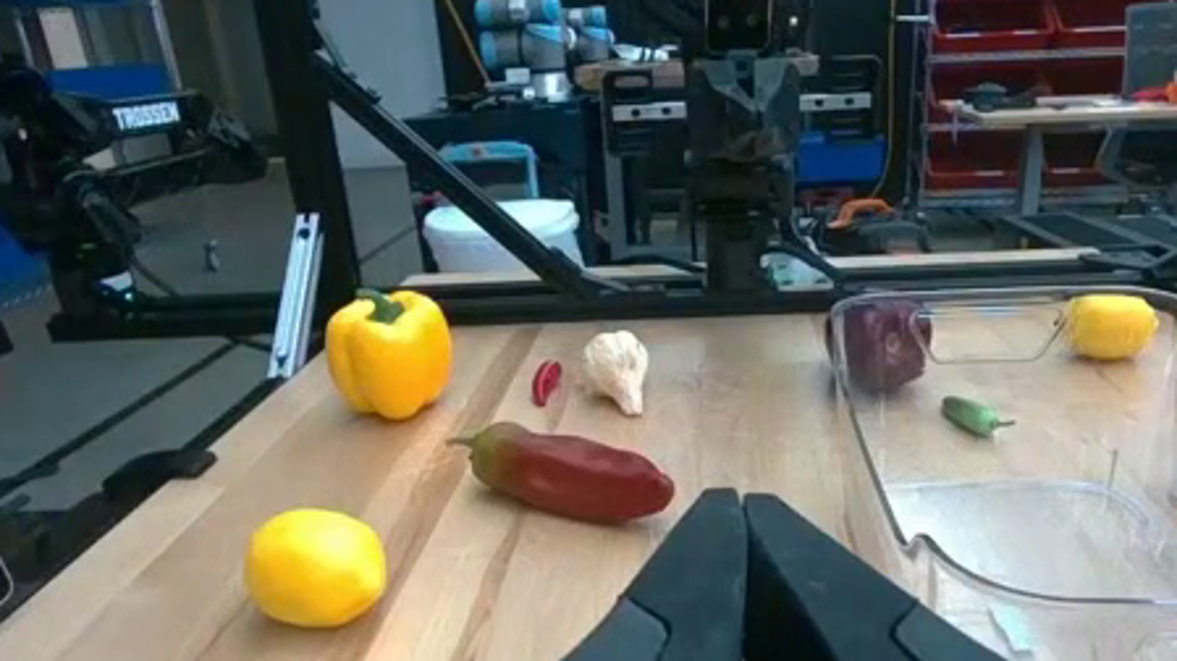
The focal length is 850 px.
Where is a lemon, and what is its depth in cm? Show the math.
Position in the image: (315, 573)
Edges: (247, 567), (384, 567)
Size in the image = 384 - 247 = 137 px
Physical size ≈ 5.6 cm
Distance from the camera = focal length × physical size / size in the image = 850 × 5.6 / 137 = 34.7 cm
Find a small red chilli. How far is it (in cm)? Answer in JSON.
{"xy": [549, 373], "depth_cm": 62.5}
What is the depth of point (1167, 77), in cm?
329.7
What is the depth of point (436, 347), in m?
0.57
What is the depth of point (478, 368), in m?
0.67
